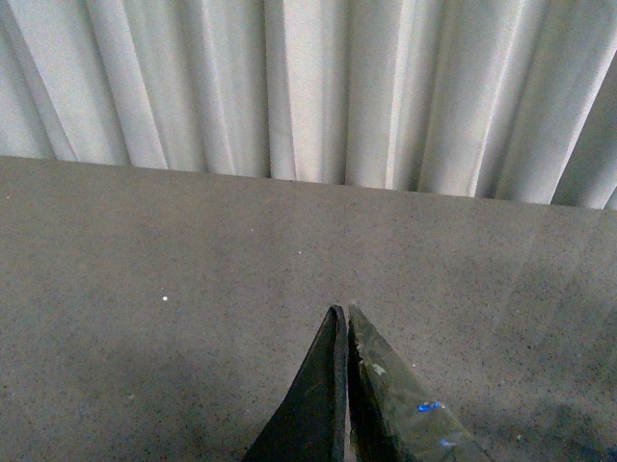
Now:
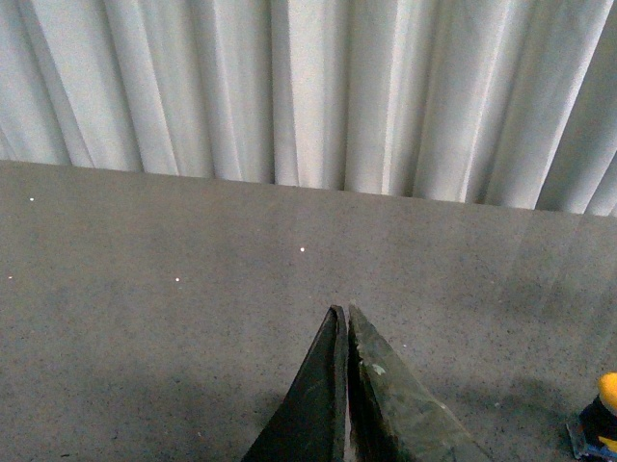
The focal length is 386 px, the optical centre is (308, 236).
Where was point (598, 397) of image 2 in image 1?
out of view
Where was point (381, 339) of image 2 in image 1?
on the gripper
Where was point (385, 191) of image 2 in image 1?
[388, 185]
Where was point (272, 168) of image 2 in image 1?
[267, 162]
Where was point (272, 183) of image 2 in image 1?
[268, 177]
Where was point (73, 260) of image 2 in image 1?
[51, 266]
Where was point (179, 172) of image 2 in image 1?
[168, 166]
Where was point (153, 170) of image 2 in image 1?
[141, 164]
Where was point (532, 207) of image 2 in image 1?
[548, 202]
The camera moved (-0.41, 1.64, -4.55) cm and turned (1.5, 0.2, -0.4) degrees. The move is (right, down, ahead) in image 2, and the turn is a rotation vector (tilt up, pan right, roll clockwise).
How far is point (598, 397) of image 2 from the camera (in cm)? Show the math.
In image 1: out of view, so can't triangulate
Depth ~ 29.9 cm
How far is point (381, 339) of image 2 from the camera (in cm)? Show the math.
In image 1: it moves with the camera, so can't triangulate
Depth ~ 8.5 cm
